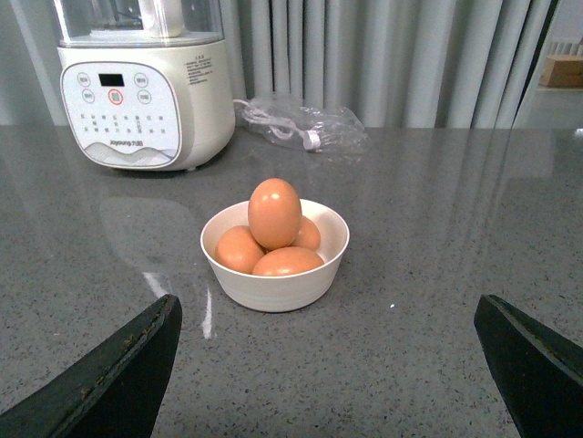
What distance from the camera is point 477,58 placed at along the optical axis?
0.658 m

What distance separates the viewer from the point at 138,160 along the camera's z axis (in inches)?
18.78

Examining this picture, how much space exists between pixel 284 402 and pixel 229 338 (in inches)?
2.55

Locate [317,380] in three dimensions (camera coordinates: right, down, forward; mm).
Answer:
(16, 100, 230)

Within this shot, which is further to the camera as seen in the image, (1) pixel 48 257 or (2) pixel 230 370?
(1) pixel 48 257

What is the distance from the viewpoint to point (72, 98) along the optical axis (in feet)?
1.460

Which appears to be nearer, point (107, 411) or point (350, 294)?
point (107, 411)

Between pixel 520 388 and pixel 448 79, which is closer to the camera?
pixel 520 388

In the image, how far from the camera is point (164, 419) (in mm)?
209

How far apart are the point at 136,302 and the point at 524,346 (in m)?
0.280

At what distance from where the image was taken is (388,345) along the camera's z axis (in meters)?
0.253

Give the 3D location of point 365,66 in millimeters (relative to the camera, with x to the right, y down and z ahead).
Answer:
(140, -301, 691)

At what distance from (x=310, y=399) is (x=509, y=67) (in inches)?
27.95

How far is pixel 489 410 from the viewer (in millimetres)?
211

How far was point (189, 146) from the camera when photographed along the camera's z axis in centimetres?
47.9

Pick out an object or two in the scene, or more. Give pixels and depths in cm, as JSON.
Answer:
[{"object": "egg", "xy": [274, 213], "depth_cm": 27.3}]

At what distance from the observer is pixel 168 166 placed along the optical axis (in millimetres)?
484
